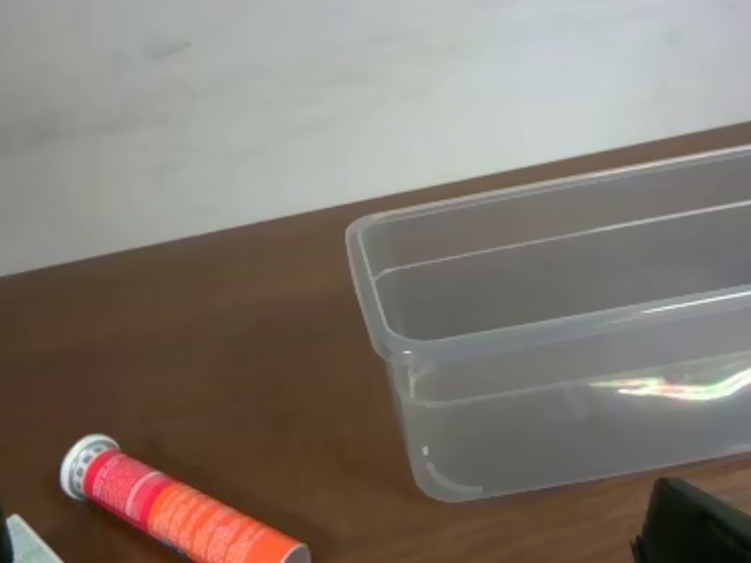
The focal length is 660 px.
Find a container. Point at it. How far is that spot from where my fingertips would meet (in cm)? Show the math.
Where the fingertips would meet: at (325, 517), depth ≈ 9.5 cm
Container: at (655, 315), depth ≈ 24.7 cm
Forward = object depth - fingertip depth = 24.7 - 9.5 = 15.2 cm
Right of the fingertips ≈ 12.3 cm
Down from the fingertips ≈ -2.2 cm
Distance = √(forward² + right² + down²) = √(15.2² + 12.3² + (-2.2)²) = 19.7 cm
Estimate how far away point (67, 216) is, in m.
0.603
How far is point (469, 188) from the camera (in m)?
0.617
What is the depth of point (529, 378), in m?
0.261
